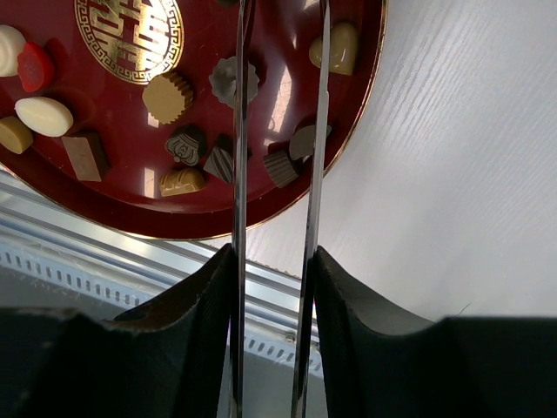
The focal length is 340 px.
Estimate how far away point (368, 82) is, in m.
0.181
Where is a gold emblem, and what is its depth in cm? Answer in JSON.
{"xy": [145, 51], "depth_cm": 21.4}
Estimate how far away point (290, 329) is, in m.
0.345
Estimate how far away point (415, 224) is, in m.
0.257
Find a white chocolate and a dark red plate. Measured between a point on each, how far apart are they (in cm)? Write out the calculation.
White chocolate: at (45, 115), depth: about 23.3 cm
Dark red plate: at (101, 93), depth: about 23.6 cm
Offset in the image plane: about 4.0 cm
Depth offset = 23.6 - 23.3 = 0.3 cm
Straight-line distance = sqrt(offset in the image plane^2 + depth offset^2) = sqrt(4.0^2 + 0.3^2) = 4.0 cm
